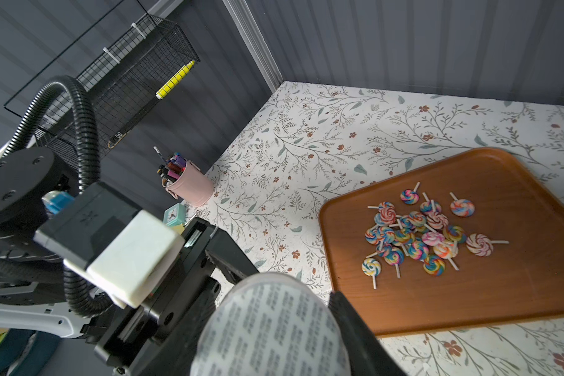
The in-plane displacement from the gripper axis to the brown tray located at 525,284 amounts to 29.4 cm right and 12.1 cm down.
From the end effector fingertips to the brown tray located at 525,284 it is 33.8 cm.
